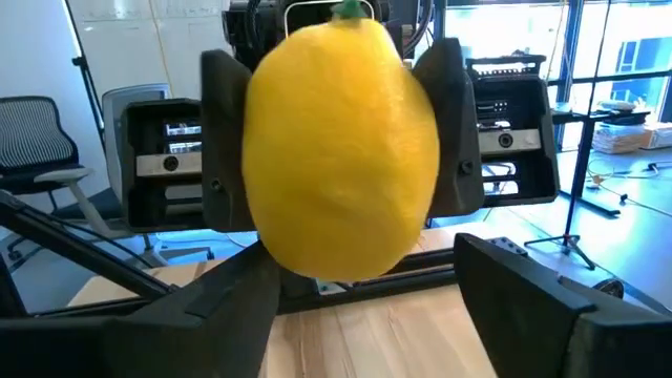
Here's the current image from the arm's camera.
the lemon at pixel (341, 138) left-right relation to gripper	Left.
